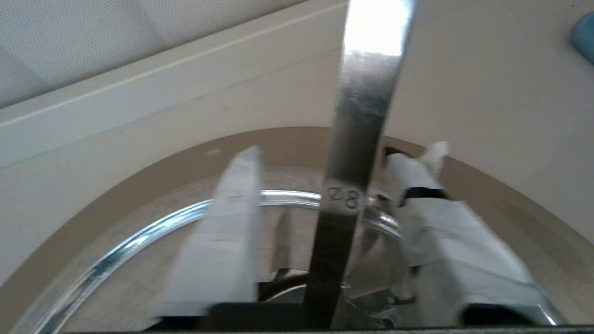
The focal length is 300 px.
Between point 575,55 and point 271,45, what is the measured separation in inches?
6.95

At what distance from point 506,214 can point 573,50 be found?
0.386 ft

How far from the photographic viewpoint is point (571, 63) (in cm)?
16.9

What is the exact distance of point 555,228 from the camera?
12.9cm

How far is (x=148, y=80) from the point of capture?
183 mm

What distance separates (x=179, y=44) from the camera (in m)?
0.196

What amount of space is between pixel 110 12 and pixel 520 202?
0.233 meters

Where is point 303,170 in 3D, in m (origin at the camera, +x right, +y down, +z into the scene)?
(0.003, 0.001, 0.150)

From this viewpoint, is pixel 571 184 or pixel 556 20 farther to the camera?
pixel 556 20

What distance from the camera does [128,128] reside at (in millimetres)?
194

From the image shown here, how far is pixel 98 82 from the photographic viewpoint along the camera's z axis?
0.183 m

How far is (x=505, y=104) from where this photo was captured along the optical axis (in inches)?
6.42

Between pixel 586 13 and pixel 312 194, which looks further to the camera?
pixel 586 13

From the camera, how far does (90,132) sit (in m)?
0.196

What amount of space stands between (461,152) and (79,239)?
0.660ft

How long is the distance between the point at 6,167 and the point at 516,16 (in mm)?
342

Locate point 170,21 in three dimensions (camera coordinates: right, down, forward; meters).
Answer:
(-0.076, -0.088, 0.184)

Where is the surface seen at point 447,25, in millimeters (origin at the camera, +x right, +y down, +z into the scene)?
(98, -92, 196)

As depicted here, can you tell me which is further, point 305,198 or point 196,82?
point 196,82

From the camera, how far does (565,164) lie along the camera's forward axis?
14.2 cm

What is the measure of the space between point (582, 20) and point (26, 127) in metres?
0.338
